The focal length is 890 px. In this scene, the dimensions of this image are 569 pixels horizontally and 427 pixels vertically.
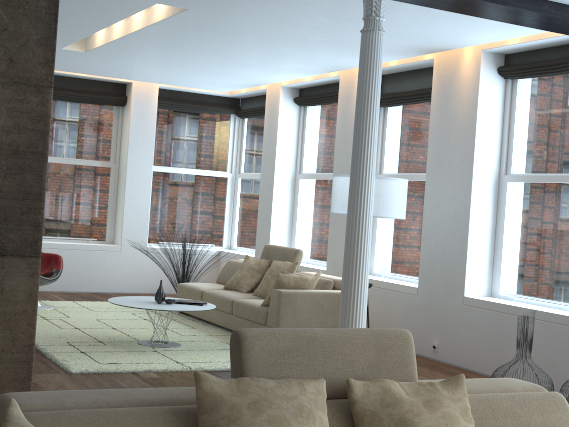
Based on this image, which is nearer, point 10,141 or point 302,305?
point 10,141

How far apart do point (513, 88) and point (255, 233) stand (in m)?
5.30

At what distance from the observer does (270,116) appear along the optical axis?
1205 centimetres

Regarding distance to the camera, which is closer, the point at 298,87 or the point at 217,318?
the point at 217,318

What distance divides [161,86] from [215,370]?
6.29 meters

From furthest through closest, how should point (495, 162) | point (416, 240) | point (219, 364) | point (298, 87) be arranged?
point (298, 87)
point (416, 240)
point (495, 162)
point (219, 364)

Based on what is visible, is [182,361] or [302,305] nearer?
[182,361]

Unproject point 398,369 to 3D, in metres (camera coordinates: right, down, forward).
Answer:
(0.44, 0.61, 3.50)

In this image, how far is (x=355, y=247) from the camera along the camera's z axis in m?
5.88

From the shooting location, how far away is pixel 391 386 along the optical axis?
3.36 m

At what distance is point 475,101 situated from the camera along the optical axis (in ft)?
27.9

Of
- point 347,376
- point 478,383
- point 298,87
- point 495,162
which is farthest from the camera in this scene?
point 298,87

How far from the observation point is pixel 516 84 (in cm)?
856

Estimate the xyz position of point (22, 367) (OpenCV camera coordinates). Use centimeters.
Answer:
(-153, 90, 512)

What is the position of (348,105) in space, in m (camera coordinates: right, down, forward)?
(0.74, -1.26, 10.39)

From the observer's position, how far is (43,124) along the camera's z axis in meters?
5.12

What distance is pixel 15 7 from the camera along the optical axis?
197 inches

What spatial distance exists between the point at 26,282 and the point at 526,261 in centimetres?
488

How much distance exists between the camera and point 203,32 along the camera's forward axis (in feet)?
27.5

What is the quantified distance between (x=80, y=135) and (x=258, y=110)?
2583 millimetres

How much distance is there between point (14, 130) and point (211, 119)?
8479 mm

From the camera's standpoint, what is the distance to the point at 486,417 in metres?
3.61

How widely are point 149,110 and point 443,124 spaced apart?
201 inches
